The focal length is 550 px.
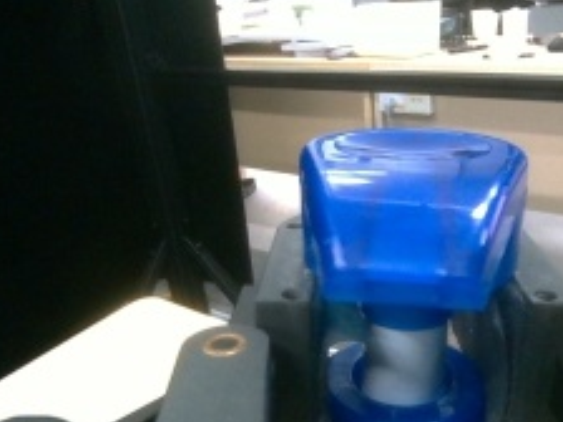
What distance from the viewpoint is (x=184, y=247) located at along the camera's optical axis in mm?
1627

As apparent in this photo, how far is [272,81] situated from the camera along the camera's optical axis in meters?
1.292

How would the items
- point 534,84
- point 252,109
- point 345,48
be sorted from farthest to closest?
point 252,109, point 345,48, point 534,84

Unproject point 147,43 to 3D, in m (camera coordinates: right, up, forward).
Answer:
(-0.332, 0.420, 1.423)

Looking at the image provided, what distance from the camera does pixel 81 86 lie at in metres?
1.409

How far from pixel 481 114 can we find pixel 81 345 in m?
1.178

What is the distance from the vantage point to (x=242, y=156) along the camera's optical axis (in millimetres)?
2075

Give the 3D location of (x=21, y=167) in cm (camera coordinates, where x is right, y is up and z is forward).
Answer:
(-59.6, 10.2, 133.9)

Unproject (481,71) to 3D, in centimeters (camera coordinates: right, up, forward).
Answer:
(36.8, 25.7, 97.1)

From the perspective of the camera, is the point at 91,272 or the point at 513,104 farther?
the point at 91,272

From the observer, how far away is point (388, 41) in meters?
1.551

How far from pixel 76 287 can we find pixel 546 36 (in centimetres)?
152.0

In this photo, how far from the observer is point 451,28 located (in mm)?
1667

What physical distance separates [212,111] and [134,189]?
343mm

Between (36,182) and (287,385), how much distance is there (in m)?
1.421

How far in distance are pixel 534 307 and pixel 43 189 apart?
1450 mm

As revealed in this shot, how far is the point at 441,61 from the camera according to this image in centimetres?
131.4

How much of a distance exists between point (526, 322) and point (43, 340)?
5.106ft

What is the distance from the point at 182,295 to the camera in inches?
66.58

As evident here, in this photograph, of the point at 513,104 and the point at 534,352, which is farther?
the point at 513,104

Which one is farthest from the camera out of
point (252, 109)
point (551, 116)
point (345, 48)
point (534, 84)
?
point (252, 109)

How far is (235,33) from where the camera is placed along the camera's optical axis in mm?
2010

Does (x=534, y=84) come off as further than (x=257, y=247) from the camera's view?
No
